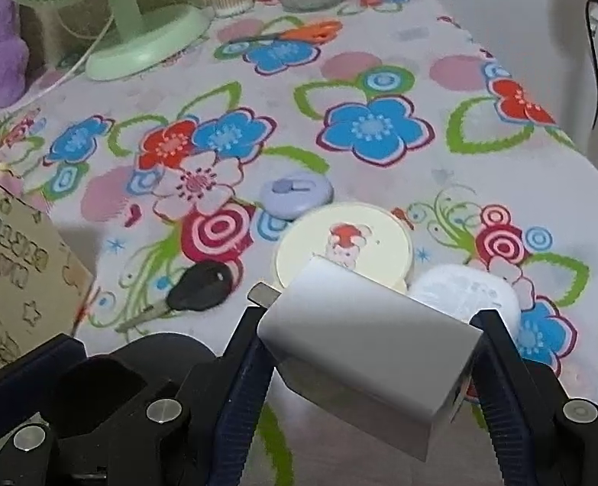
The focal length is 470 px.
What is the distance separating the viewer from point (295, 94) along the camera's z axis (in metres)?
0.381

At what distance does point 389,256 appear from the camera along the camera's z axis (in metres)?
0.238

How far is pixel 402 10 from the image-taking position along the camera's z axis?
1.514 ft

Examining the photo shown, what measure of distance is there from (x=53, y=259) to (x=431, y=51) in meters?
0.349

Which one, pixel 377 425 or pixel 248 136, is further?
pixel 248 136

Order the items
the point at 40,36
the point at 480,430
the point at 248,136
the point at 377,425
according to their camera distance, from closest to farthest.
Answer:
the point at 377,425
the point at 480,430
the point at 248,136
the point at 40,36

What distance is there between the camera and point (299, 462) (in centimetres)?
18.6

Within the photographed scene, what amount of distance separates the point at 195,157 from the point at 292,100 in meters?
0.094

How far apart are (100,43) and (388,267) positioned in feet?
1.738

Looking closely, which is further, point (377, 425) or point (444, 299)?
point (444, 299)

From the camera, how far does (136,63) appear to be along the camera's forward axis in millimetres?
501

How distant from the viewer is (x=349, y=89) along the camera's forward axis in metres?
0.369

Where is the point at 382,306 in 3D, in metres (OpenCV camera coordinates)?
(0.018, 0.015, 0.104)

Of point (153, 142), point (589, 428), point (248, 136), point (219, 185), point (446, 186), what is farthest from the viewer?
point (153, 142)

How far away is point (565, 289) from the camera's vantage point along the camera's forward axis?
0.675 feet

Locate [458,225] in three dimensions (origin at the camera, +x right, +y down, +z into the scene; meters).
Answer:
(0.087, -0.009, 0.248)

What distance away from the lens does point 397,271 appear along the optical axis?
23.1 centimetres

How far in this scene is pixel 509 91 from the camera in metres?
0.324

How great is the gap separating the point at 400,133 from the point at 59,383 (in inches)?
10.43

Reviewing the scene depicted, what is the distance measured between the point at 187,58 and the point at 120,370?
435 mm

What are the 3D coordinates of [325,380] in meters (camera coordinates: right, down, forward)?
(0.005, 0.031, 0.104)
